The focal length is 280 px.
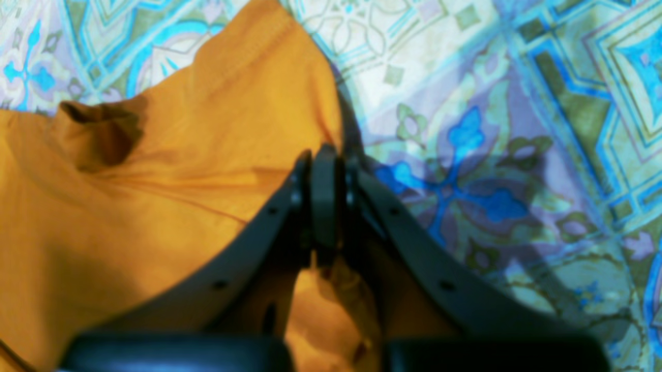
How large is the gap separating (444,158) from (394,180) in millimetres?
22

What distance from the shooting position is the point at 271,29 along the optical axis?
0.121 meters

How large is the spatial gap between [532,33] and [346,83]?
2.78 inches

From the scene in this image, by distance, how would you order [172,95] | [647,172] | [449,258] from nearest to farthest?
1. [449,258]
2. [647,172]
3. [172,95]

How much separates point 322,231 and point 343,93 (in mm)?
62

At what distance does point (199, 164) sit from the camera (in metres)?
0.136

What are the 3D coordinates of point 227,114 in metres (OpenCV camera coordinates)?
(-0.047, -0.033, 0.128)

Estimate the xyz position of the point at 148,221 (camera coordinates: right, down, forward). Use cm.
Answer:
(-9.6, 1.8, 15.0)

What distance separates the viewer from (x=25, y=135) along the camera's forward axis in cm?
16.0

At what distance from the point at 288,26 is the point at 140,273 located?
0.151 m

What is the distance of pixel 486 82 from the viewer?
0.109 metres

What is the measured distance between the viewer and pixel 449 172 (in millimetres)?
116

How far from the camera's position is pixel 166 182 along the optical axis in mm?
142

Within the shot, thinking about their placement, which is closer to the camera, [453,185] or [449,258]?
[449,258]

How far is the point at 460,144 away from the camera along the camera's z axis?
0.114 metres

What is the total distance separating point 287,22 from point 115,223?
0.138 m

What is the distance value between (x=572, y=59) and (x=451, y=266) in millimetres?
96

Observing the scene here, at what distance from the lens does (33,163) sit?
0.154 metres

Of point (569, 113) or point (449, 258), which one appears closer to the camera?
point (449, 258)

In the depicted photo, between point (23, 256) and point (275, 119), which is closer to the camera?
point (275, 119)

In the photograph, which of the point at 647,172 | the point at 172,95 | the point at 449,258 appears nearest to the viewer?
the point at 449,258

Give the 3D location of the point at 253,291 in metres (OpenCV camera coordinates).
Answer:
(-0.016, 0.022, 0.060)

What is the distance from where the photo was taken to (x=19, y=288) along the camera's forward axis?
16.9 cm
